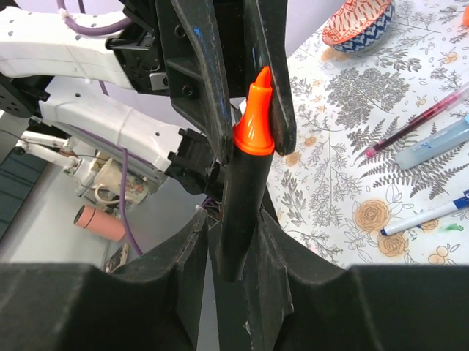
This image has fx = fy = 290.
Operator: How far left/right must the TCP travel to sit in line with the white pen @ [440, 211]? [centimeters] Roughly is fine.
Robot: Right by 20 cm
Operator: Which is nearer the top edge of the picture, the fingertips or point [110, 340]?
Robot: The fingertips
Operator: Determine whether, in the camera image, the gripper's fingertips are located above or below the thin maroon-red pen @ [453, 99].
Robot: Below
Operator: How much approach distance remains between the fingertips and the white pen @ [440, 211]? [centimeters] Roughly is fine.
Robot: ~7 cm
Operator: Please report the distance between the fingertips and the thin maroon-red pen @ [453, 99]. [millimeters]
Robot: ~318 mm
